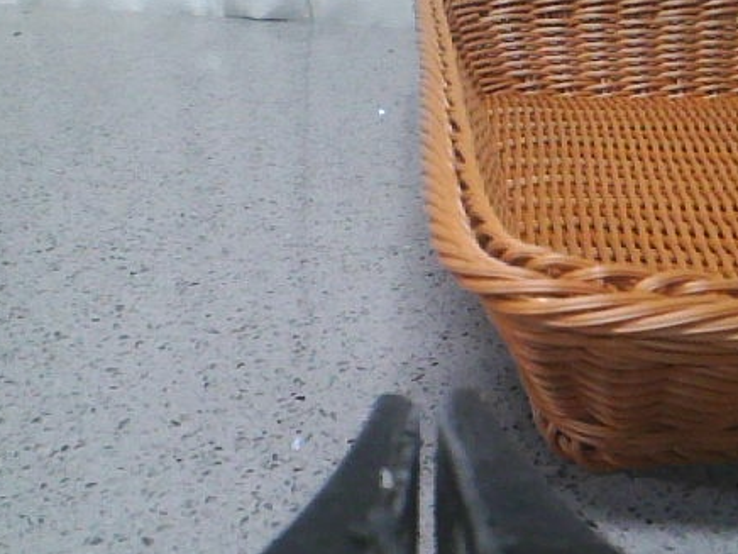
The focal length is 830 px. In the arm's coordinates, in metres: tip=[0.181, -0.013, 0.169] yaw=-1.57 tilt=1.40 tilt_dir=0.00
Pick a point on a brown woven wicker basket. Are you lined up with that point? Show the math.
Brown woven wicker basket: at (698, 185)
Spot straight below the gripper: below the image
Gap right in the image ≈ 0.120 m
Gap up in the image ≈ 0.235 m
Image right, in the arm's axes = (cos(yaw), sin(yaw)) = (cos(-1.57), sin(-1.57)) = (0.001, -1.000)
Image up, in the arm's axes = (-sin(yaw), cos(yaw)) = (1.000, 0.001)
Move = gap right * image right + gap up * image up = 0.120 * (0.001, -1.000) + 0.235 * (1.000, 0.001) = (0.235, -0.120) m
New position = tip + move = (0.181, -0.013) + (0.235, -0.120) = (0.416, -0.133) m
Distance to move = sqrt(0.235^2 + (-0.120)^2) = 0.264 m
Lined up (within 0.02 m)? 0.264 >= 0.02, so no
